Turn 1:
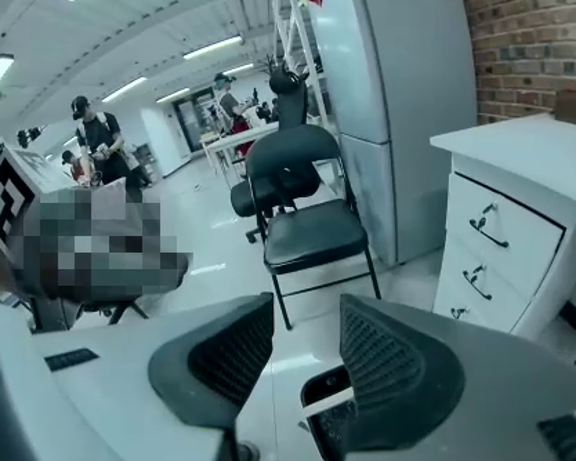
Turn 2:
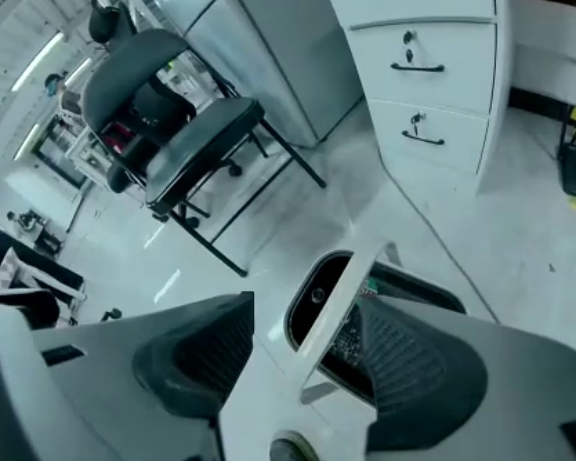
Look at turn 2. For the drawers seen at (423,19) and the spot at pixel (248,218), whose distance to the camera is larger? The spot at pixel (248,218)
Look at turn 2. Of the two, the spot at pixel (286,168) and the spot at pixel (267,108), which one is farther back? The spot at pixel (286,168)
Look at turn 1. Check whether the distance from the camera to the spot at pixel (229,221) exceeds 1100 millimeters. Yes
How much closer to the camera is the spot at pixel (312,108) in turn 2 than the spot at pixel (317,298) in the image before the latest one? 330 millimeters
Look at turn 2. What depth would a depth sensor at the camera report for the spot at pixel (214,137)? 443 millimeters
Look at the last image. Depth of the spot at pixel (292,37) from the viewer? 521 millimeters
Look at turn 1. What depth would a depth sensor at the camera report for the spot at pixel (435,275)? 901 millimeters
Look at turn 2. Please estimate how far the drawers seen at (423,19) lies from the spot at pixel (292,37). 501 millimeters
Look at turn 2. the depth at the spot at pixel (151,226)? 1367 millimeters
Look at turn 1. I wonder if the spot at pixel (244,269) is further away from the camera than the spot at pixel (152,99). No
